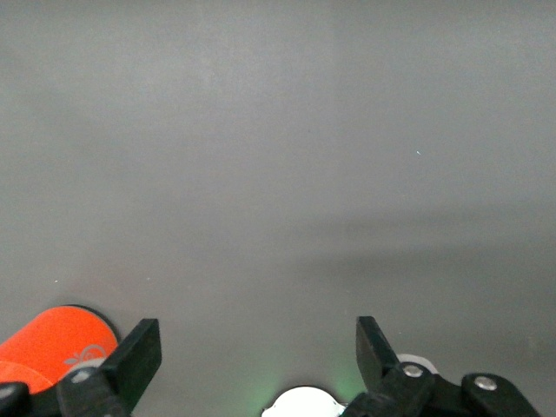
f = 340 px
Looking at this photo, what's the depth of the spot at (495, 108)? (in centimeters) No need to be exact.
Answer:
Roughly 56 cm.
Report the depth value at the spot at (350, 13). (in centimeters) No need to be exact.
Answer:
Roughly 53 cm.
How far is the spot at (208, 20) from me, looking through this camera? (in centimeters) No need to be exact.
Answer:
Roughly 54 cm.
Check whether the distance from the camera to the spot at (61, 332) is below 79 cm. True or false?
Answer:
True.
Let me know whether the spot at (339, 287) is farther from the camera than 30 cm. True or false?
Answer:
True.
